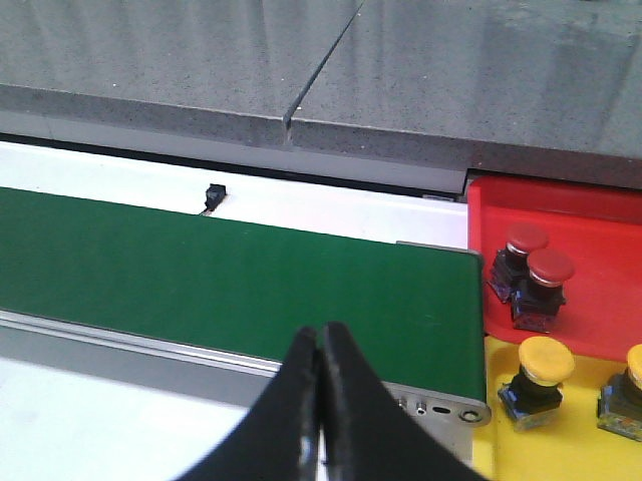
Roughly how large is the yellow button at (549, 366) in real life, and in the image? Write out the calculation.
Actual size: about 3.5 cm
Endpoints: (535, 337), (558, 383)
Size in pixels = sqrt((558 - 535)^2 + (383 - 337)^2) = 51 px
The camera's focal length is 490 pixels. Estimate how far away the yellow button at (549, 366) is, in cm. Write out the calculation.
Distance = focal length * actual size / size in pixels = 490 * 3.5 / 51 = 33.6 cm
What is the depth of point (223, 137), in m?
0.636
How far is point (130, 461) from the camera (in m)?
0.377
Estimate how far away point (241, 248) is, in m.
0.456
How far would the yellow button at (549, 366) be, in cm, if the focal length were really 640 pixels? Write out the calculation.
Distance = focal length * actual size / size in pixels = 640 * 3.5 / 51 = 43.9 cm
